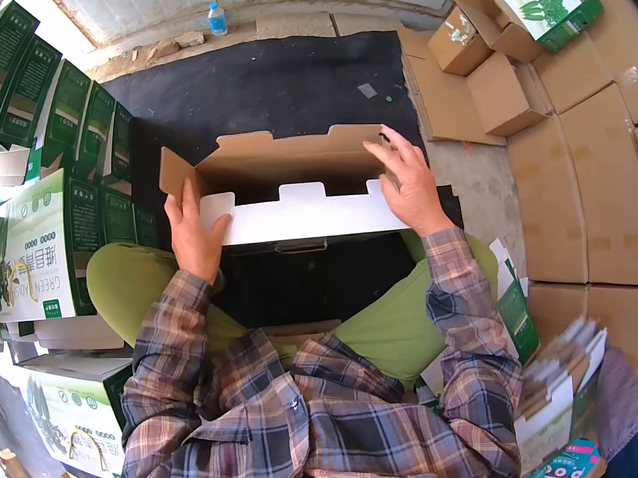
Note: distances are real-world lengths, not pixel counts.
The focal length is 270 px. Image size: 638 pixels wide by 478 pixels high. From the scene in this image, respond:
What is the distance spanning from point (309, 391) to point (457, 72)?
1.11 m

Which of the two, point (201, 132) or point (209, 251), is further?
point (201, 132)

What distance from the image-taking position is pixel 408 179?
0.34 metres

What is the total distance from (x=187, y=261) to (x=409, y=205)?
30.6 cm

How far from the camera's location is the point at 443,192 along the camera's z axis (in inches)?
33.85

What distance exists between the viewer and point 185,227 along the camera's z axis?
336mm

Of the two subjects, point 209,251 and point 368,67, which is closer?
point 209,251

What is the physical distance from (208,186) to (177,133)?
20.50 inches

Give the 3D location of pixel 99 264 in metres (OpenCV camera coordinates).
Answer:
(-0.327, 0.039, 0.309)

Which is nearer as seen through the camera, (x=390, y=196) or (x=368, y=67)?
(x=390, y=196)

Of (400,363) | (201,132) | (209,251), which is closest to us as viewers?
(209,251)

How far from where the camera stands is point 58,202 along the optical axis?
305 mm

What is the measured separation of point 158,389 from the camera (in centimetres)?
26.1

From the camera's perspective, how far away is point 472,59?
0.72 m

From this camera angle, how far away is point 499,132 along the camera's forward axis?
82.2cm

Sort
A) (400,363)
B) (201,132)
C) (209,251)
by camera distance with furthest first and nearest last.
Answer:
(201,132), (400,363), (209,251)

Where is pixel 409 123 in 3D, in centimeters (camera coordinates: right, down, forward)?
(32.6, -40.3, 86.1)

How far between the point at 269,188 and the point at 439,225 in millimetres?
262

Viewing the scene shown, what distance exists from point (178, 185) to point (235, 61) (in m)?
0.69

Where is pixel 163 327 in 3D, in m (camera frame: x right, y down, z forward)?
(-0.203, 0.119, 0.302)

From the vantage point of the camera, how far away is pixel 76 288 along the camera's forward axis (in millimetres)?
317

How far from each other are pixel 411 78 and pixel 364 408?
975 millimetres

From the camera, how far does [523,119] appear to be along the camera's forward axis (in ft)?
2.26
